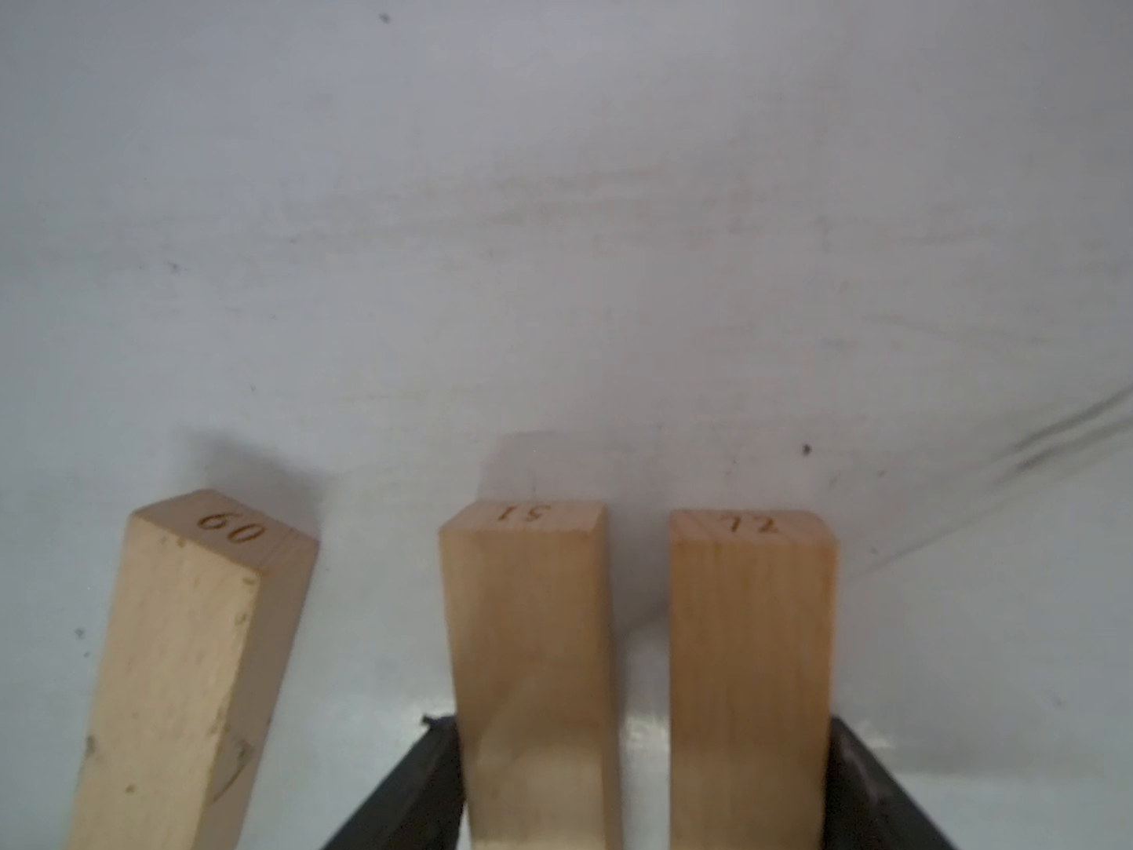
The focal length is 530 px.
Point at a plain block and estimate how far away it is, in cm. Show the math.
Position in the image: (754, 563)
Endpoints: (671, 726), (828, 726)
Apparent span = 828 − 671 = 157 px
Actual span ≈ 2.4 cm
Depth = focal length × actual span ÷ apparent span = 530 × 2.4 ÷ 157 = 8.1 cm
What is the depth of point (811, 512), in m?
0.090
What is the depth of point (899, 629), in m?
0.092
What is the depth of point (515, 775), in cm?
8.5
